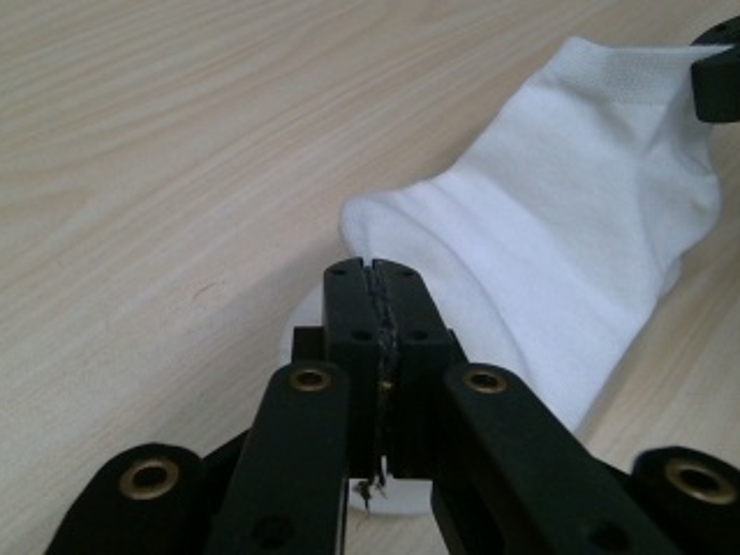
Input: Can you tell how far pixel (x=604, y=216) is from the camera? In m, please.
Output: 0.177 m.
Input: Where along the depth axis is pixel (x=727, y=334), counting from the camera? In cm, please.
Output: 20.6 cm.
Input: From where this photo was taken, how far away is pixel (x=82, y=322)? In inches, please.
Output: 5.9 in.
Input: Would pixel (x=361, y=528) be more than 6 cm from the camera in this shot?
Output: Yes.
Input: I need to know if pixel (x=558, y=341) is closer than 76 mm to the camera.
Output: No.
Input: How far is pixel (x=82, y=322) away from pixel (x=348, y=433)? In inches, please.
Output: 4.8 in.
